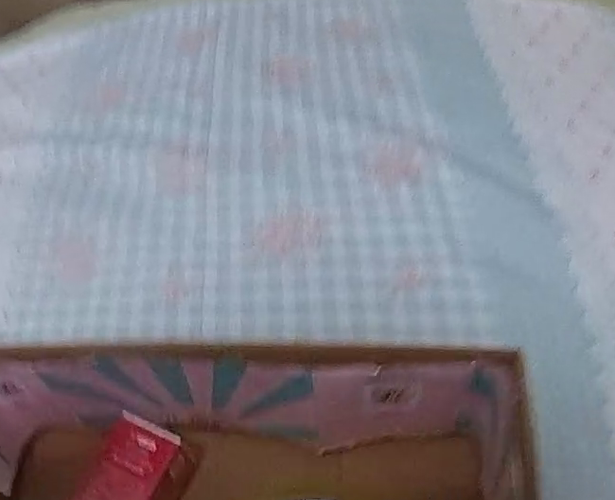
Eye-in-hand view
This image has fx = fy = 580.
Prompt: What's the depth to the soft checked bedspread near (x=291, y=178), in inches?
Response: Approximately 17.1 inches.

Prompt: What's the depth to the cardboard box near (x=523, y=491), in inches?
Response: Approximately 8.3 inches.

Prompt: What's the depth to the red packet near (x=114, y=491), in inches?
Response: Approximately 10.6 inches.

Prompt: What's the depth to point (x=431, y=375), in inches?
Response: Approximately 9.9 inches.

